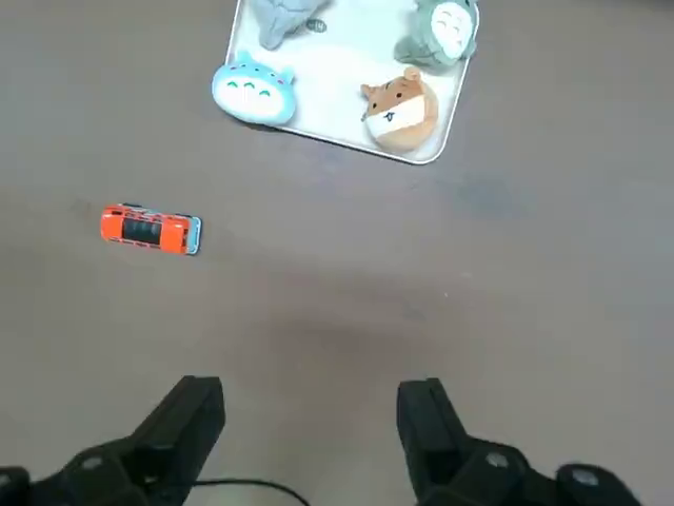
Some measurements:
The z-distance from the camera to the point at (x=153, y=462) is 3.8 inches.
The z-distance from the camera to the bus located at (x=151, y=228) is 20.4 inches.
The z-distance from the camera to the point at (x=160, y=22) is 20.9 inches.
